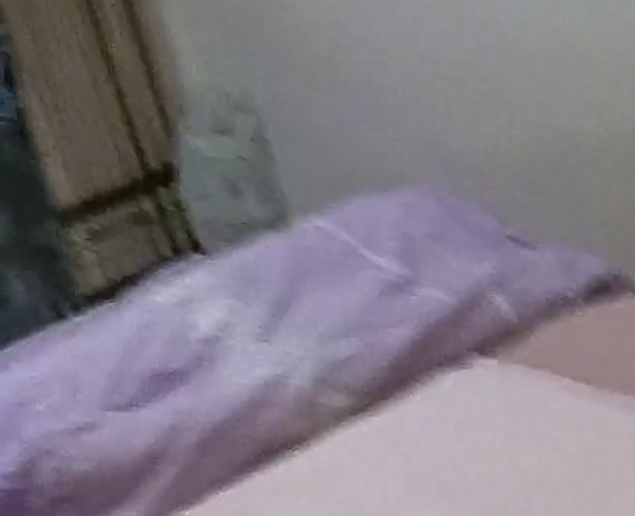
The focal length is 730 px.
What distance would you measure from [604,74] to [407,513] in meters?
1.03

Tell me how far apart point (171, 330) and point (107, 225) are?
1.90 metres

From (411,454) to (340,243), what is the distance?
423 millimetres

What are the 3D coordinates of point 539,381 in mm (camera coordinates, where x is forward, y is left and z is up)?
(493, -159, -85)

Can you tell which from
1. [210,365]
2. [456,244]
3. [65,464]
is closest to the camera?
[65,464]

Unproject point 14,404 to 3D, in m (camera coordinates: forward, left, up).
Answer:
(0.670, 0.306, -0.135)

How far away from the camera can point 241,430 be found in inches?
21.12

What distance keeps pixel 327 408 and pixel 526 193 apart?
1.02 meters

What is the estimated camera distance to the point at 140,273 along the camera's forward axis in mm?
2561

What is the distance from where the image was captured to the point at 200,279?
81.0 centimetres

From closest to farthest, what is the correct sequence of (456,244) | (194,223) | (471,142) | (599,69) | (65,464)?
(65,464) → (456,244) → (599,69) → (471,142) → (194,223)

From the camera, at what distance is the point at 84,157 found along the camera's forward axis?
250.2 centimetres

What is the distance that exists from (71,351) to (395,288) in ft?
1.14

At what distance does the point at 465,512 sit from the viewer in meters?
0.37

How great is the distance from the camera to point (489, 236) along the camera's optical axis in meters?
0.85

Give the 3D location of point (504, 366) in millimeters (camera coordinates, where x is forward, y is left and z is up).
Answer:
(545, -146, -82)

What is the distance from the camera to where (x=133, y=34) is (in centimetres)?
263.8

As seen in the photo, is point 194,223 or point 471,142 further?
point 194,223

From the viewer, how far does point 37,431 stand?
0.55 metres

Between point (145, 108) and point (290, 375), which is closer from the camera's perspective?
point (290, 375)

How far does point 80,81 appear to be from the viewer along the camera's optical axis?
99.39 inches

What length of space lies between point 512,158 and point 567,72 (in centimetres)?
24.8

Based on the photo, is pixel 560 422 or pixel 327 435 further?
pixel 327 435
